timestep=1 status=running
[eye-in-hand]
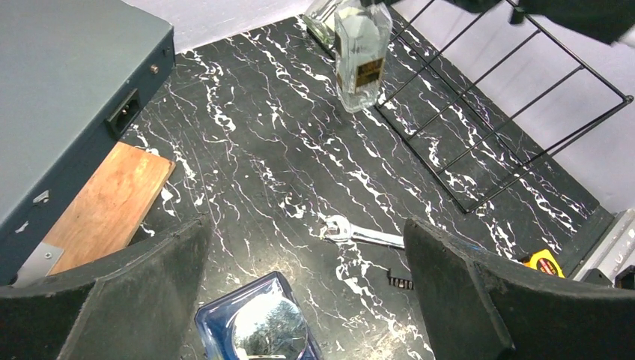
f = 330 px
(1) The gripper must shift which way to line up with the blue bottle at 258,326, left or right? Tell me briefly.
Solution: Confirmed: left.
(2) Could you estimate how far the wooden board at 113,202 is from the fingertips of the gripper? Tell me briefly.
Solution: Approximately 405 millimetres.
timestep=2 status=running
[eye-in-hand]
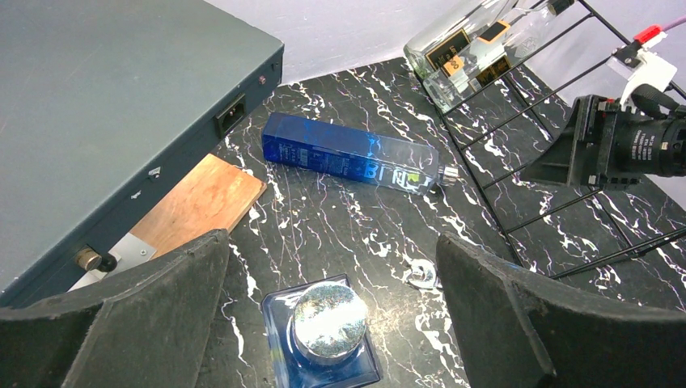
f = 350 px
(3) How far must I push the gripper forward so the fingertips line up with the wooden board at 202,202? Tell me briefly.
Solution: 243 millimetres from the fingertips.
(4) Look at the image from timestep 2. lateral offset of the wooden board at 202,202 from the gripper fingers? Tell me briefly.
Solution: 196 millimetres left to line up with the wooden board at 202,202.
